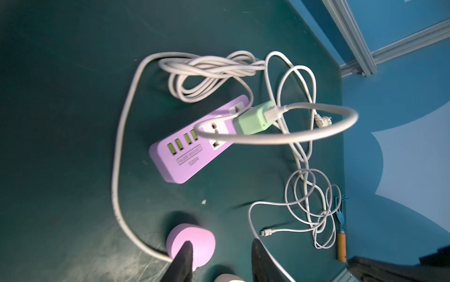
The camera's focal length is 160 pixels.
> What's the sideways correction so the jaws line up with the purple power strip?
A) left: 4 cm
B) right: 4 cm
A
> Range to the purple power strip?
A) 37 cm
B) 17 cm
B
